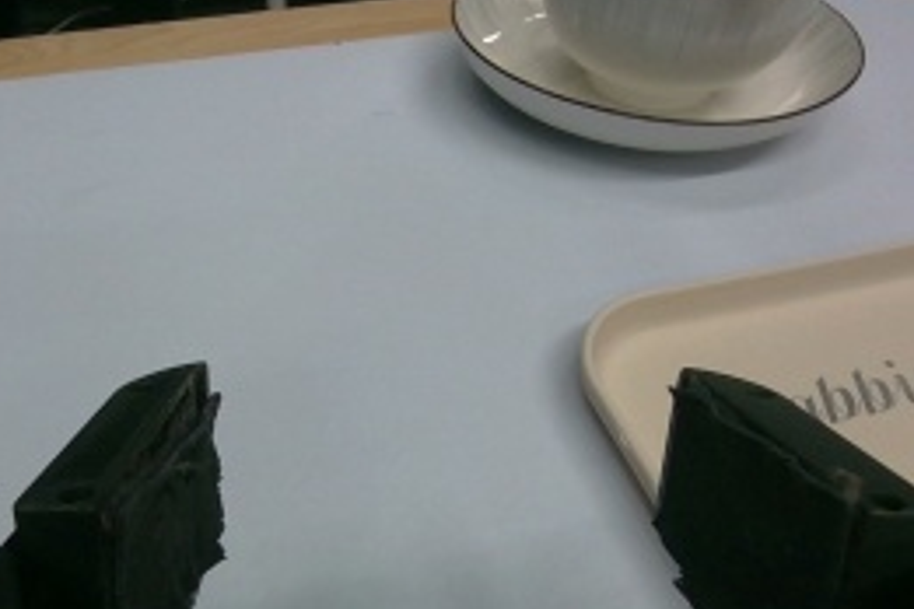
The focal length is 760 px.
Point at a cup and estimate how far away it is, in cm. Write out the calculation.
Pixel: (667, 36)
Edge pixels: (562, 43), (789, 43)
Size in the image = 789 - 562 = 227 px
Physical size: about 8.7 cm
Depth = focal length * physical size / size in the image = 760 * 8.7 / 227 = 29.1 cm
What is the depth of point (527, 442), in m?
0.23
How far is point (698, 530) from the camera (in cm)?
9.4
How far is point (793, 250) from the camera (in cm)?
28.6
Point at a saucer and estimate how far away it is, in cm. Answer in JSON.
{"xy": [569, 103], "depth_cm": 29.6}
